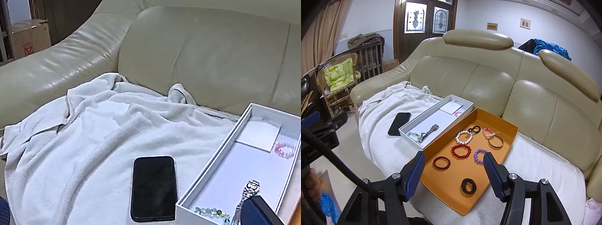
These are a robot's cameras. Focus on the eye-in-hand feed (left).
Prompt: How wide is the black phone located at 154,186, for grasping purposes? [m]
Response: 0.075

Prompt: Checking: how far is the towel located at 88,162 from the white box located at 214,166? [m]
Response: 0.220

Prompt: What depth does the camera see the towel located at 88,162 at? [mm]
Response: 492

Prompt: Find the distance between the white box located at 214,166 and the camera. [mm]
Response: 447

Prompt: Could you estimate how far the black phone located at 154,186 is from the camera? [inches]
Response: 17.4

